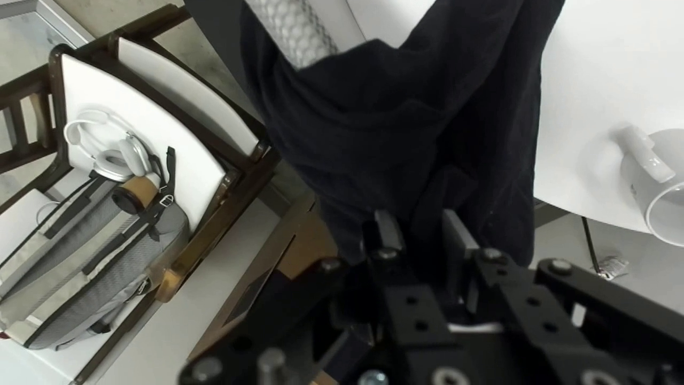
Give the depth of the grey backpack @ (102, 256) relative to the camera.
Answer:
The grey backpack @ (102, 256) sits about 0.902 m away.
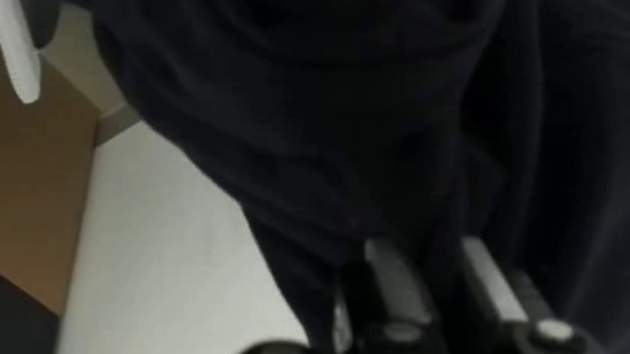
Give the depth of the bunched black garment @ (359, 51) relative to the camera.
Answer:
The bunched black garment @ (359, 51) sits about 0.154 m away.
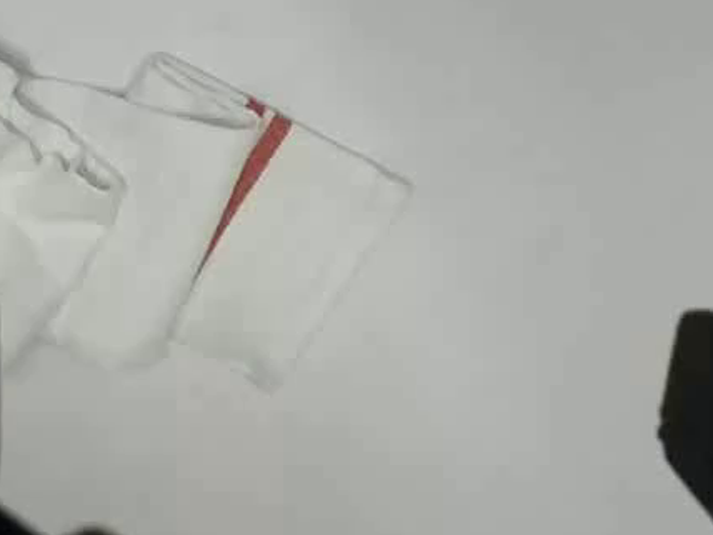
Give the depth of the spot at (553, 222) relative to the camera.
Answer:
The spot at (553, 222) sits about 0.613 m away.
